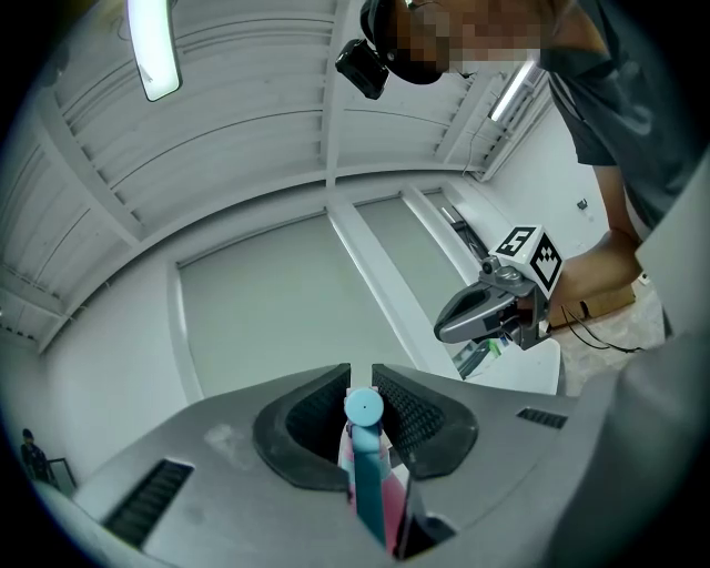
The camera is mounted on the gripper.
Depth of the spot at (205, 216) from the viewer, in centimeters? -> 111.4
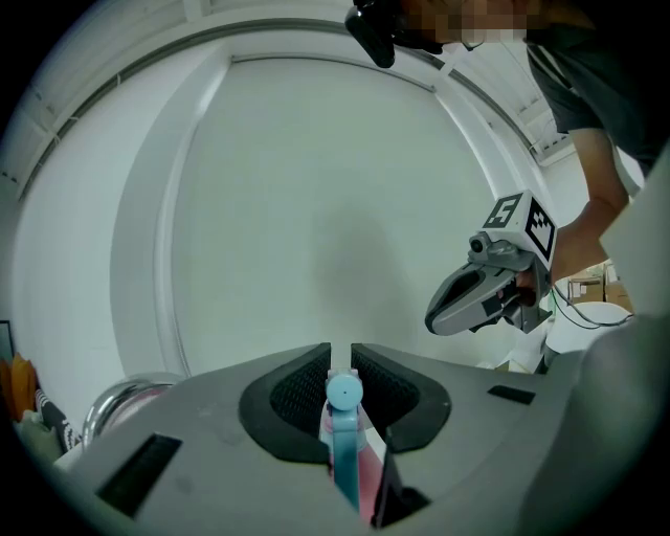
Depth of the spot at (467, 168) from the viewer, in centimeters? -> 63.2
